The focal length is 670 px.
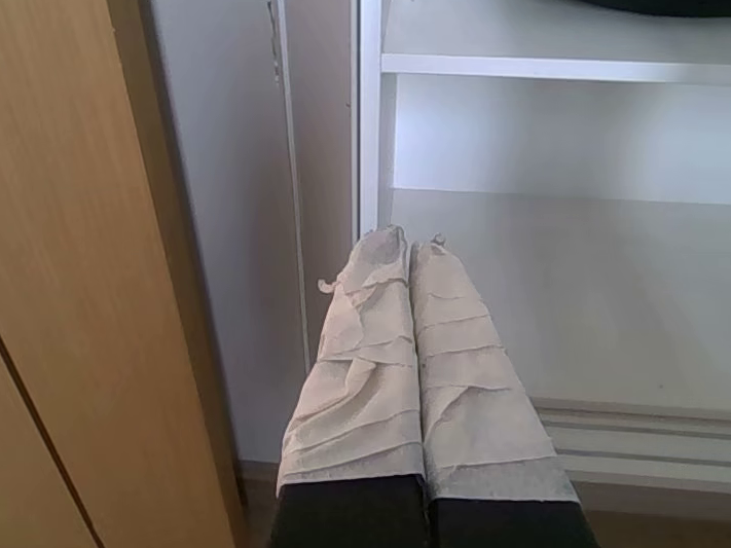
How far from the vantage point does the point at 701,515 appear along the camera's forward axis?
2.712 feet

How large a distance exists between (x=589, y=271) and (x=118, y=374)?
0.712 m

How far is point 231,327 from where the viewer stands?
0.659m

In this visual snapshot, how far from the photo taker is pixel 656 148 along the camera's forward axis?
3.541 ft

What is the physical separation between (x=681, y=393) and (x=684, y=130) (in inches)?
17.13

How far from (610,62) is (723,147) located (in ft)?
1.971

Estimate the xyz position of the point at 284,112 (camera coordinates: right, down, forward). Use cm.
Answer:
(-6.3, -12.2, 51.3)

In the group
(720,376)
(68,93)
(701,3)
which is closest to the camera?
(68,93)

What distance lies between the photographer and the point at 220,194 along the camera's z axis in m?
0.558

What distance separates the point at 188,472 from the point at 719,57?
61.9cm

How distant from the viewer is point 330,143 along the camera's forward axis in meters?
0.534

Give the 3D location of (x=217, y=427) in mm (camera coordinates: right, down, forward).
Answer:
(-141, 144, 628)

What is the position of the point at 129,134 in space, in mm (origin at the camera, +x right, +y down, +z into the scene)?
(-143, -84, 399)

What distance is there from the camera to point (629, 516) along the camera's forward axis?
2.703 feet

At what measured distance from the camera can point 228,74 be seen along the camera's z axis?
487 mm

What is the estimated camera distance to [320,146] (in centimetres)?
53.5

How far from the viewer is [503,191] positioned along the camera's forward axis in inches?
45.44

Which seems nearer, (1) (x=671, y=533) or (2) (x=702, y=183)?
(1) (x=671, y=533)

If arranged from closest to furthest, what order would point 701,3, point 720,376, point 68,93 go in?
point 68,93
point 701,3
point 720,376

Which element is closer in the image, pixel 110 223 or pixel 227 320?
pixel 110 223

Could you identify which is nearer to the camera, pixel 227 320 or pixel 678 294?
pixel 227 320

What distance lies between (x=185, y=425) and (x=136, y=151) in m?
0.278

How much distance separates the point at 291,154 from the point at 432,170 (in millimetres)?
627
